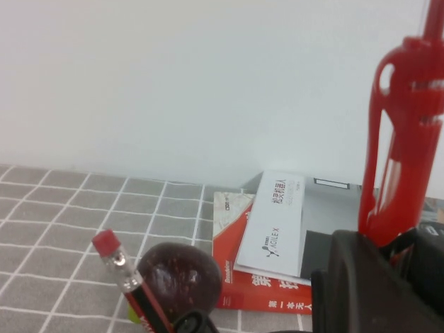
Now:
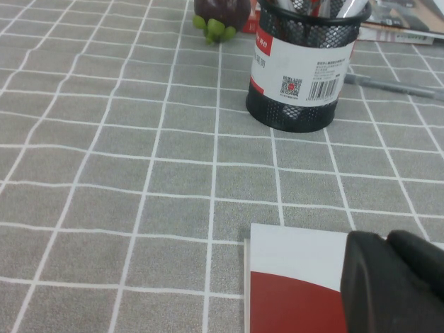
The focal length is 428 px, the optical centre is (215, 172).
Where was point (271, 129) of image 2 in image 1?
out of view
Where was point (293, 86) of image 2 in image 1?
out of view
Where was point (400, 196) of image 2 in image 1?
out of view
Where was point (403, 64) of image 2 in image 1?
out of view
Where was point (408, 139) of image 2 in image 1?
out of view
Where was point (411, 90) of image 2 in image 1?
out of view
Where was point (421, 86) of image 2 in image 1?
out of view
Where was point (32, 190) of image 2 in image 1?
out of view
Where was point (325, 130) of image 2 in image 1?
out of view
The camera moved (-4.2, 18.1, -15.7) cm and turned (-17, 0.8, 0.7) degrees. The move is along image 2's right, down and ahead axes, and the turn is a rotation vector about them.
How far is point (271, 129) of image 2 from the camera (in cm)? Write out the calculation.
In image 1: out of view, so can't triangulate
Depth by eye ≈ 38.1 cm
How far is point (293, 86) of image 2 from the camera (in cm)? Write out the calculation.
In image 1: out of view, so can't triangulate
Depth by eye ≈ 35.3 cm
